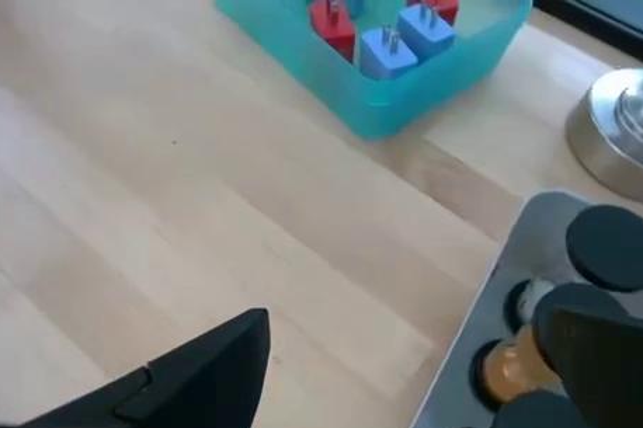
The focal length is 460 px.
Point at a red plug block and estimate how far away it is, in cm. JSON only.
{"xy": [332, 21], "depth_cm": 35.5}
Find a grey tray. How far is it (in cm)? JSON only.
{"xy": [452, 411], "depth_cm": 27.4}
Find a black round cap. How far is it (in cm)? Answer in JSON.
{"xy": [615, 244], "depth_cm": 22.1}
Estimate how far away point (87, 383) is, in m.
0.26
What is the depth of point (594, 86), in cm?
38.4
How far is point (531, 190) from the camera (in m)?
0.37
